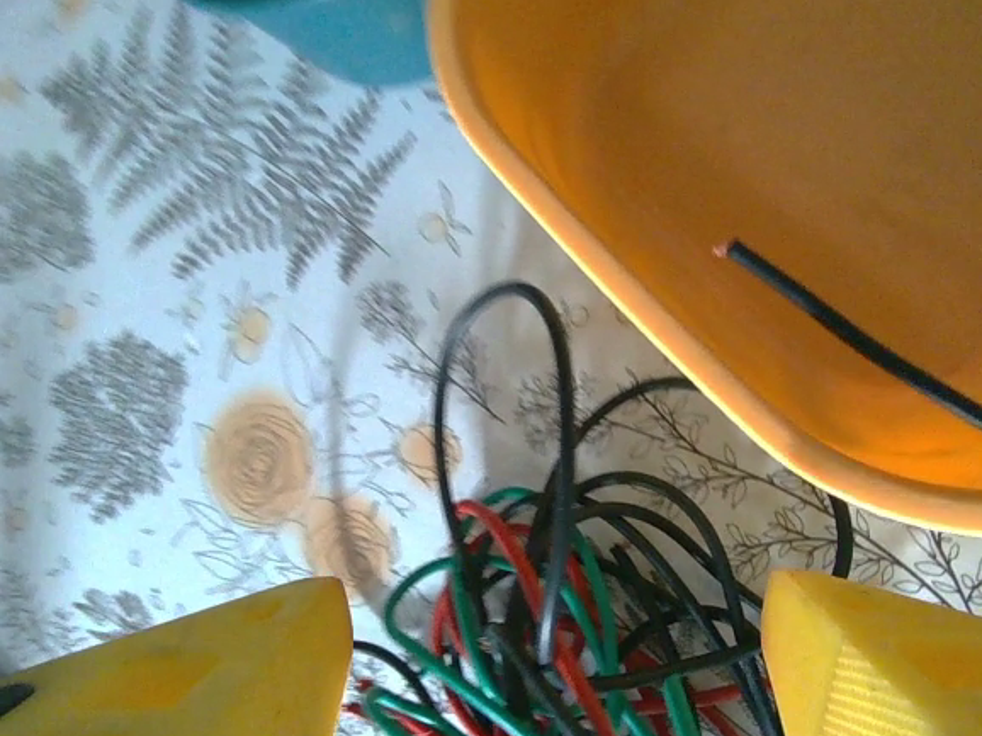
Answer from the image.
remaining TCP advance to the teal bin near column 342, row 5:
4.4in
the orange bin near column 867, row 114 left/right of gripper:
Right
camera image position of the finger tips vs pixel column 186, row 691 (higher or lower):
Higher
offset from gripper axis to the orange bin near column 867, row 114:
Right by 3.1in, up by 2.2in
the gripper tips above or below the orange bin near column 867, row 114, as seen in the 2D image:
Below
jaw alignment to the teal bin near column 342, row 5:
Left by 2.0in, up by 3.2in
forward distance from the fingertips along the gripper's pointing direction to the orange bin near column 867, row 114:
4.1in
